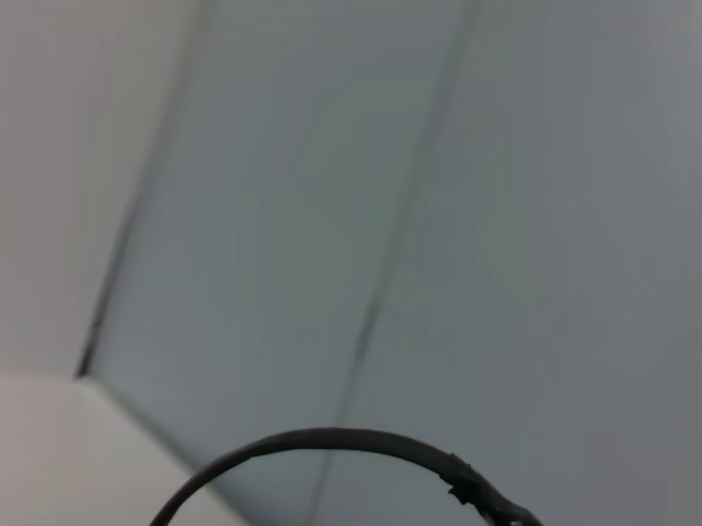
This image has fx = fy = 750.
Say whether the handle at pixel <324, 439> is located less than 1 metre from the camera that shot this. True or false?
true
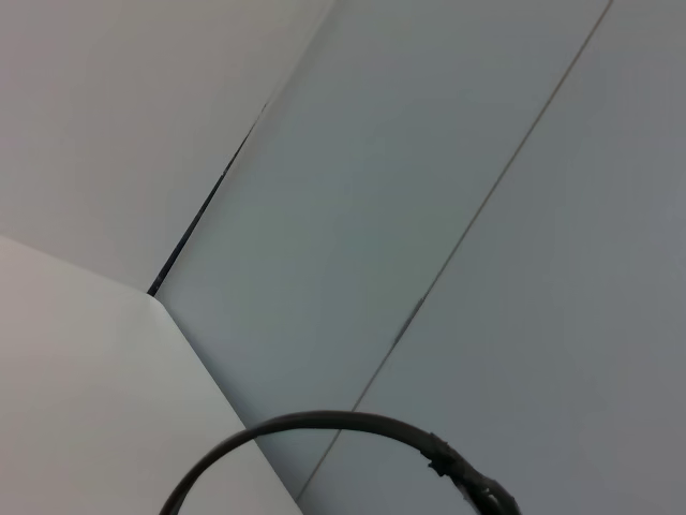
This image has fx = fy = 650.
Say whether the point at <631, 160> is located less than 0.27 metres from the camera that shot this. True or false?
false
